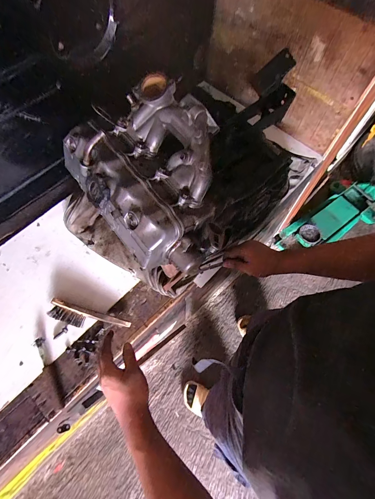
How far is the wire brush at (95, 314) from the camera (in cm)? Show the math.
Edge pixels: (50, 301), (130, 326)
True span across the line of sight: about 21.1 cm
Span in pixels = sqrt((130 - 50)^2 + (326 - 301)^2) = 84 px
Focal length: about 260 px
Distance = focal length * true span / span in pixels = 260 * 21.1 / 84 = 65.3 cm
